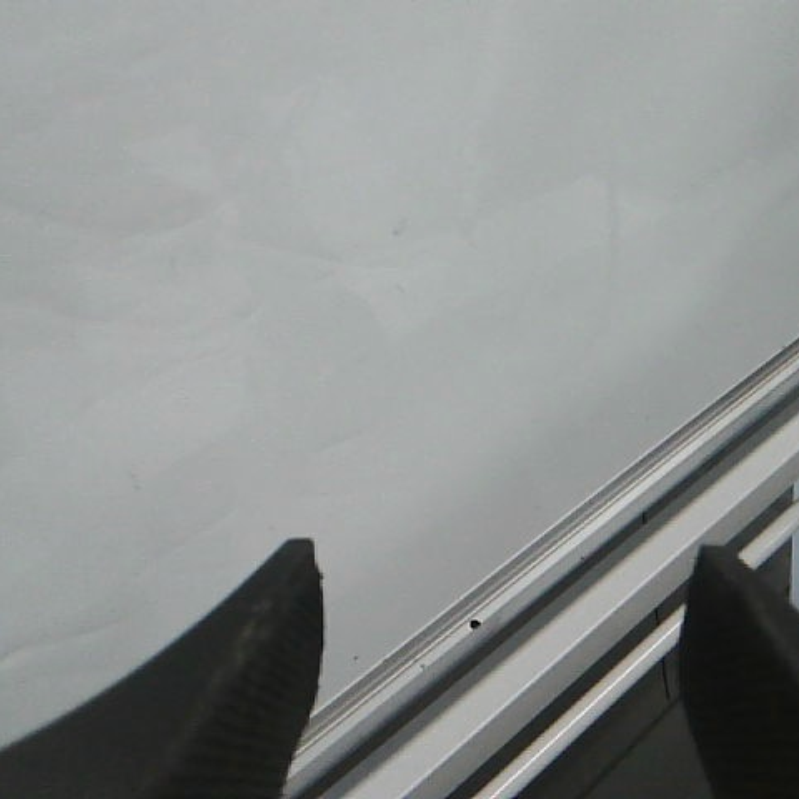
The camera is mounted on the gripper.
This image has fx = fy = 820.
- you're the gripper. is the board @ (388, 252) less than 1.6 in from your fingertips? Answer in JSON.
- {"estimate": false}
